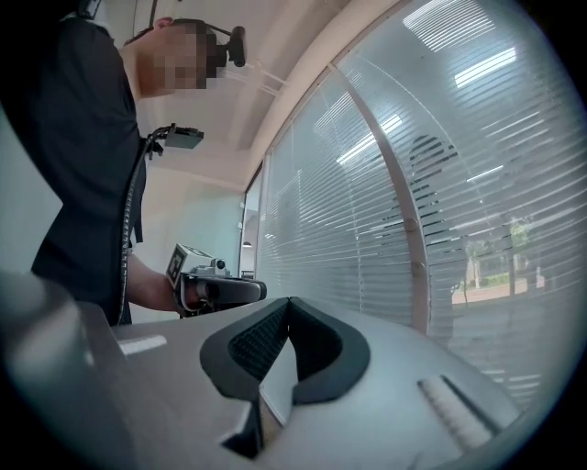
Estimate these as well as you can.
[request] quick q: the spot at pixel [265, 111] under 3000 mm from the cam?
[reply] Yes.
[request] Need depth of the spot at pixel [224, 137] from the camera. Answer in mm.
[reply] It's 2211 mm away.
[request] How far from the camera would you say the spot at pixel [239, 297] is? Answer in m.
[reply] I'd say 0.151 m.
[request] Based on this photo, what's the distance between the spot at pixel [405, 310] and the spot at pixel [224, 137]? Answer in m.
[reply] I get 3.220 m.
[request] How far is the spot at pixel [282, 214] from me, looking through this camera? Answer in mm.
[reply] Depth: 879 mm.
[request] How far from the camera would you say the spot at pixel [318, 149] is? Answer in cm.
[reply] 64.6 cm, roughly.
